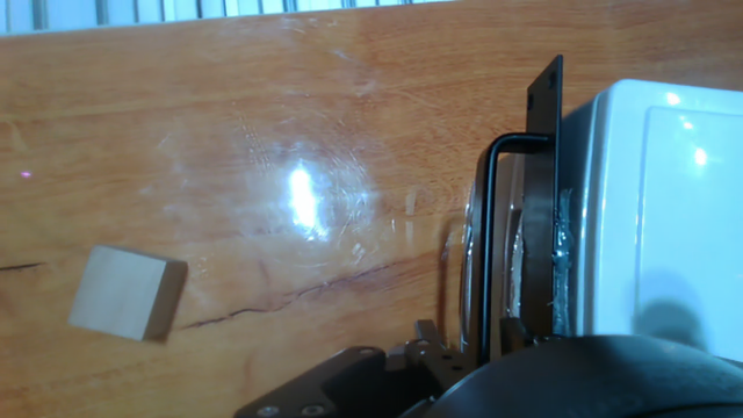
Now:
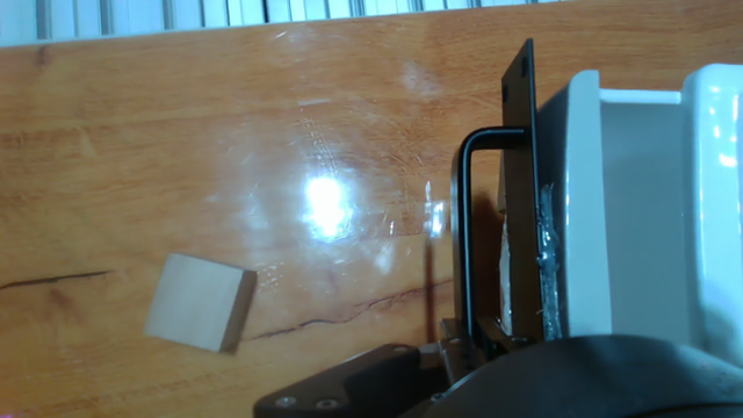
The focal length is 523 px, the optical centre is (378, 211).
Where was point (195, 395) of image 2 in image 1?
[126, 384]
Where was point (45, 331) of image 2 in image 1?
out of view
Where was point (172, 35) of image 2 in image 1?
[106, 30]
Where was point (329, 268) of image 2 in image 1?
[260, 259]
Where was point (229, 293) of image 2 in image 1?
[152, 283]
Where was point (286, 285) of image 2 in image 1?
[217, 275]
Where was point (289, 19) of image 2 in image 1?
[222, 14]
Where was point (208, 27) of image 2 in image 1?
[141, 22]
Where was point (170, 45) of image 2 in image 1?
[103, 40]
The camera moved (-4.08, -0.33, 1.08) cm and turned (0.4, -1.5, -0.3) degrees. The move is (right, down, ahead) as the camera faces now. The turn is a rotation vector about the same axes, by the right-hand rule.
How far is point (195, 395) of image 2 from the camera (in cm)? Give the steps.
Same point in image 1: (126, 384)
Lens distortion: small
With the camera's turn undone = (126, 384) rotated by (-0.4, 1.5, 0.3) degrees = (141, 385)
Shift in x = 141 - 195 = -54 px
Pixels from centre = 141 - 378 = -237 px
Depth = (focal length * move right - pixels from centre * move ahead) / shift = (523 * (-4.08) - (-237) * 1.08) / (-54) = (-2133.84 - (-255.96)) / (-54) = -1877.88 / (-54) = 34.8 cm
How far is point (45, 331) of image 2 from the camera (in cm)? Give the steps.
Same point in image 1: out of view, so can't triangulate
Estimated depth: about 35.2 cm
